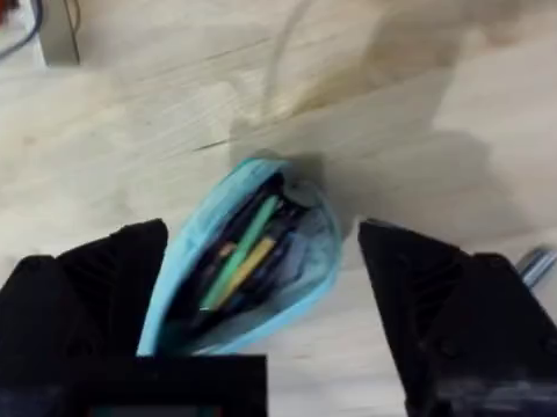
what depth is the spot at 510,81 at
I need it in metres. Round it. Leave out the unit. 0.30
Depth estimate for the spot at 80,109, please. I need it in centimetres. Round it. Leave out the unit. 37
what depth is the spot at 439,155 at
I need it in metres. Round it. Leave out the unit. 0.32
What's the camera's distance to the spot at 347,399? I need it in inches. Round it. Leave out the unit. 16
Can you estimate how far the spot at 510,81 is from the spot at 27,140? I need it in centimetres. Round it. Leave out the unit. 40
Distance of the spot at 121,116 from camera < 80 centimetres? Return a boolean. True
